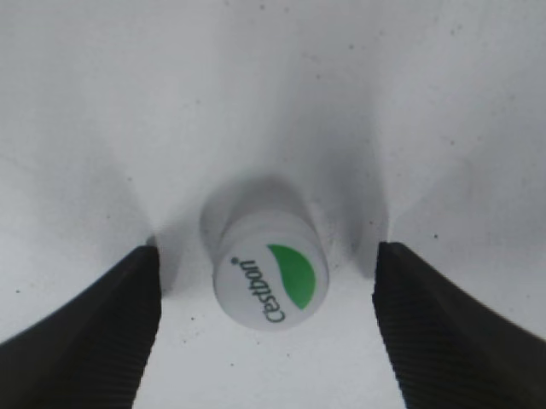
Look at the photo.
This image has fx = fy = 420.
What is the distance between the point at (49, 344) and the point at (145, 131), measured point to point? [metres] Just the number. 0.053
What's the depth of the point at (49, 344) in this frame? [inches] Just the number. 2.8
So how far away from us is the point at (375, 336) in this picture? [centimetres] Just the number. 13.2
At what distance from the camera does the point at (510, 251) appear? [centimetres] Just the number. 12.2
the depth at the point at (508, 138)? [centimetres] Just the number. 10.9
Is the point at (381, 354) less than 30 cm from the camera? yes
